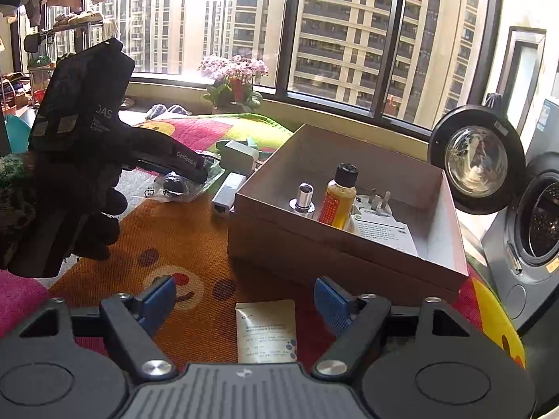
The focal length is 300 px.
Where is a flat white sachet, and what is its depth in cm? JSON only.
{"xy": [265, 332], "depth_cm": 20.6}
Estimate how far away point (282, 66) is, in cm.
187.8
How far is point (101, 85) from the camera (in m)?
0.170
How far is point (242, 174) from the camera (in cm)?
38.3
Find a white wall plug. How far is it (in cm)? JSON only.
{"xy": [376, 207], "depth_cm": 31.5}
